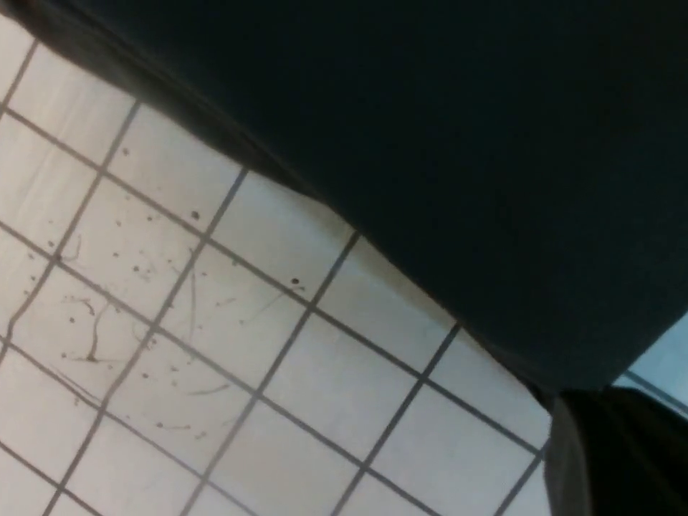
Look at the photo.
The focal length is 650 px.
- depth at pixel (216, 428): 25 centimeters
- depth at pixel (235, 217): 24 centimeters
- depth at pixel (444, 460): 23 centimeters
- depth at pixel (256, 481): 25 centimeters
- depth at pixel (676, 396): 21 centimeters
- depth at pixel (637, 284): 21 centimeters
